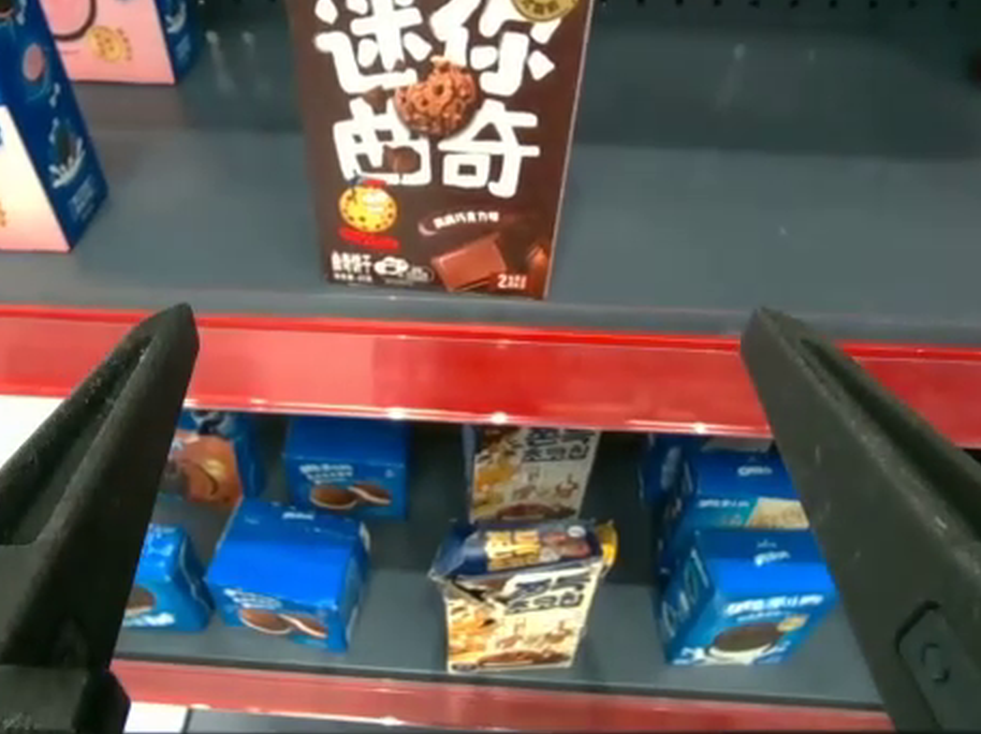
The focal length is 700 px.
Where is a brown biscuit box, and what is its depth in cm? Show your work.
Location: (441, 56)
Edges: (308, 136), (569, 136)
Apparent span = 569 - 308 = 261 px
Actual span ≈ 8.6 cm
Depth = focal length · actual span / apparent span = 700 · 8.6 / 261 = 23.1 cm
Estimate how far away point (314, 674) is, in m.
0.55
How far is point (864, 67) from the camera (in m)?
0.40
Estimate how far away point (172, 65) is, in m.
0.37
